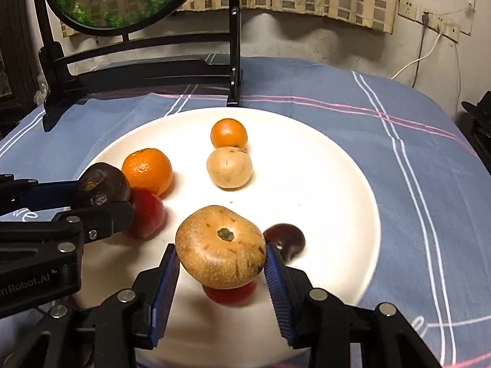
In the camera's view, which way would the small orange fruit at pixel (x=147, y=169) need to slide to line up with the tan fruit at pixel (x=221, y=248): left or right?
Right.

If an outpainting tool extended the scene outward past the small orange fruit at pixel (x=147, y=169), away from the tan fruit at pixel (x=221, y=248), which border would grow, left or right?
Left.

Which way should the wrist camera pan, left or right, to bring the small red fruit at pixel (x=149, y=218) to the middle of the image?
Left.

